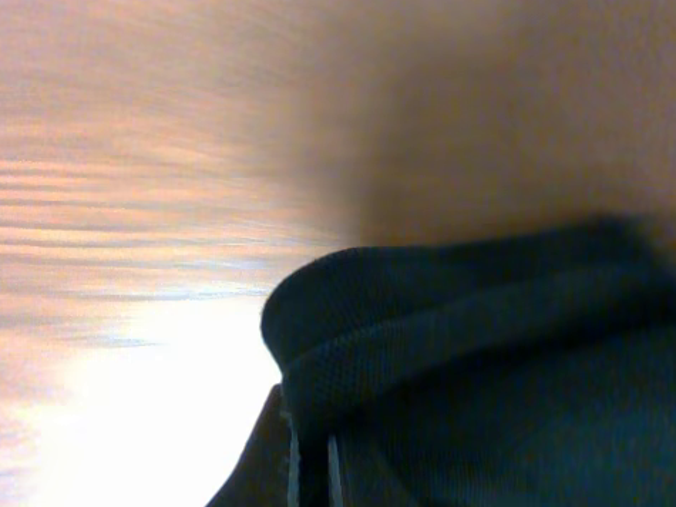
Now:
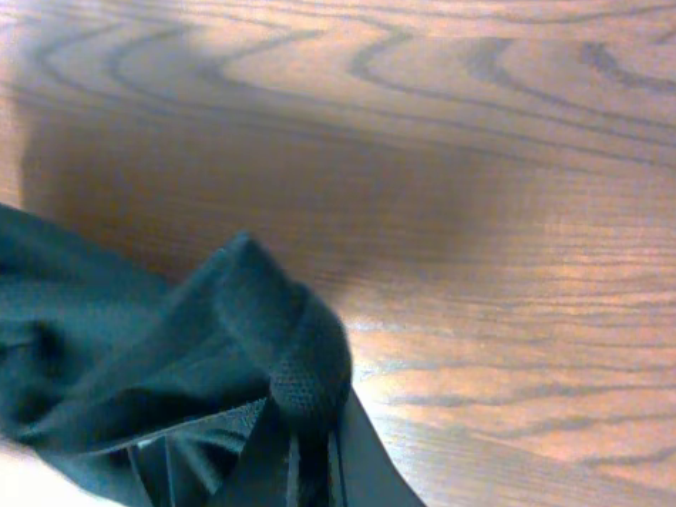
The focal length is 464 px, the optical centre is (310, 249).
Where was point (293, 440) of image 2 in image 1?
on the gripper
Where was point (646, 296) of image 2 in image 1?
out of view
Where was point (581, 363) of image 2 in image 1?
out of view
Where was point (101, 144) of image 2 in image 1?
out of view
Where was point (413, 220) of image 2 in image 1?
[503, 84]
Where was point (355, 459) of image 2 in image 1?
on the gripper
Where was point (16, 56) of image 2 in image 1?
out of view
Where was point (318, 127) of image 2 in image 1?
out of view
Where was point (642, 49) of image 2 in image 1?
out of view
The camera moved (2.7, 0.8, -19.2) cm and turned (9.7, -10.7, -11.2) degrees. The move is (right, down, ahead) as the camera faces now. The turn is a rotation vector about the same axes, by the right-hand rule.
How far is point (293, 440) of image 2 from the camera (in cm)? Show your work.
In image 1: it moves with the camera, so can't triangulate
Estimated depth ≈ 7.6 cm
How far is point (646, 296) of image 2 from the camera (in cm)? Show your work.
In image 1: out of view, so can't triangulate
Estimated depth ≈ 29.4 cm
